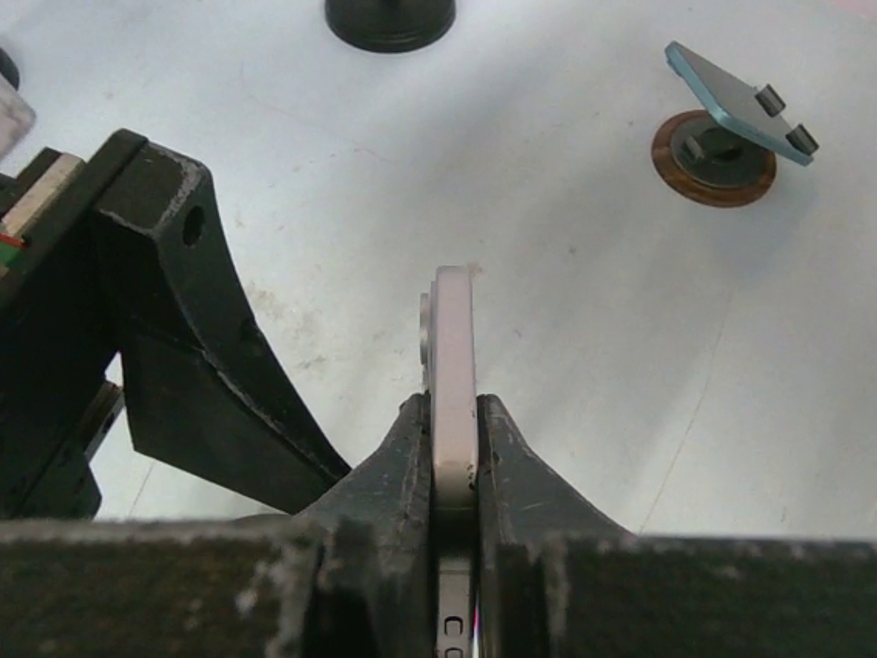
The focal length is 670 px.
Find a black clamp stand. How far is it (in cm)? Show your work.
Pixel: (391, 8)
Edges: (326, 6), (454, 6)
Size in pixels = 454 - 326 = 128 px
Real size ≈ 10.9 cm
Distance from the camera = focal length * real size / size in pixels = 670 * 10.9 / 128 = 57.1 cm
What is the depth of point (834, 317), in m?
0.444
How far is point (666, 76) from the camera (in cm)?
55.1
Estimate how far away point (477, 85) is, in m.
0.539
